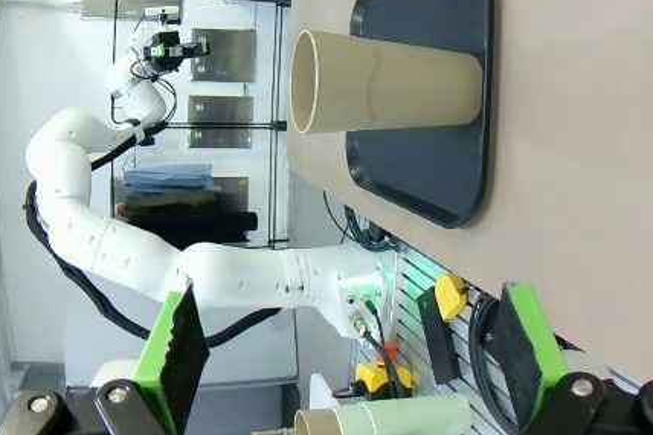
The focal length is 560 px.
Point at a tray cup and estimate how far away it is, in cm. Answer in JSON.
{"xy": [382, 86], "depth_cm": 43.9}
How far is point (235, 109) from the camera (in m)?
4.370
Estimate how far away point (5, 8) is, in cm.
381.6
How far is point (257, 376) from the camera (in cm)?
489.6
